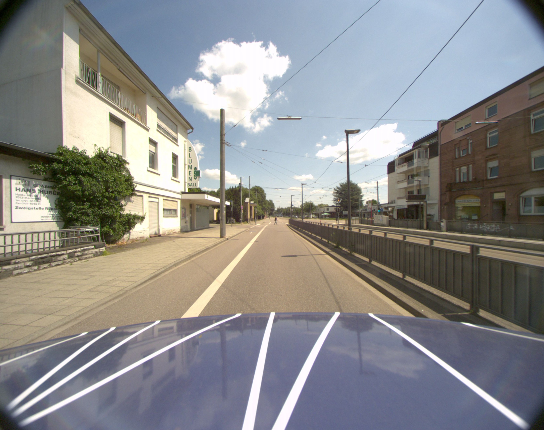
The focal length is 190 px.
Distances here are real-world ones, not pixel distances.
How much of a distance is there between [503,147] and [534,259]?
19.7 metres

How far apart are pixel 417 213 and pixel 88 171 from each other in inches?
1554

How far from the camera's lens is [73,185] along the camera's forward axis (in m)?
7.33

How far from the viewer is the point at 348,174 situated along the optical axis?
722 centimetres

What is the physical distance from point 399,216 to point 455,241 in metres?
27.1

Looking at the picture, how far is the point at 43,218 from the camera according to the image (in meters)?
6.80

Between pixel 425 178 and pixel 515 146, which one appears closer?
pixel 515 146

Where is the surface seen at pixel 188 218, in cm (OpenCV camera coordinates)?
(-808, 14, 1825)

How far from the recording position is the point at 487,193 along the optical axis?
21242 mm

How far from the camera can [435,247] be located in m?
11.0

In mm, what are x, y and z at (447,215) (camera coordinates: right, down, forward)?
(21814, -140, 23946)

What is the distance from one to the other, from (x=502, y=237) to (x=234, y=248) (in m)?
16.2

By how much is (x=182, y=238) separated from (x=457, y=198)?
3092 cm

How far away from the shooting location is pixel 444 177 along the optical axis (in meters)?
26.6

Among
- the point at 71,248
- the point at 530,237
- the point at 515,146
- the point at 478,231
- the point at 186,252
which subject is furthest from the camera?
the point at 515,146

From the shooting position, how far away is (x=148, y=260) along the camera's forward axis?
23.3 ft

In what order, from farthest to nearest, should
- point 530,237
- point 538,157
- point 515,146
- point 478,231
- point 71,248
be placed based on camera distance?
1. point 515,146
2. point 538,157
3. point 478,231
4. point 530,237
5. point 71,248

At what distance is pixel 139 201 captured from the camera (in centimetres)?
1181

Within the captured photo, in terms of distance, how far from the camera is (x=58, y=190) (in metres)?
6.99

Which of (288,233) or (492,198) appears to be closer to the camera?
(288,233)

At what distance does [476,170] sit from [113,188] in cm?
3431

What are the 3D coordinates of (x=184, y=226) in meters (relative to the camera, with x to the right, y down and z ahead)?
(-8.14, 0.87, 17.48)

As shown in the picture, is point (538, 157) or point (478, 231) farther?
point (538, 157)
